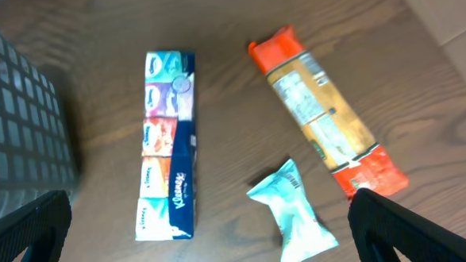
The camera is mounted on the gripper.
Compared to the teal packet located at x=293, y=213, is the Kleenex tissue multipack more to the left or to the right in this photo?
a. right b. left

b

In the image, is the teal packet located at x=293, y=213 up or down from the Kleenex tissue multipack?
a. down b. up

a

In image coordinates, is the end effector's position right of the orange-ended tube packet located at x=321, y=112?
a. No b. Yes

a

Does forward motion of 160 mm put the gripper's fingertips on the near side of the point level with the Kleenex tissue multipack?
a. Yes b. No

a

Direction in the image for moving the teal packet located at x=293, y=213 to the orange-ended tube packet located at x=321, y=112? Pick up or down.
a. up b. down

a

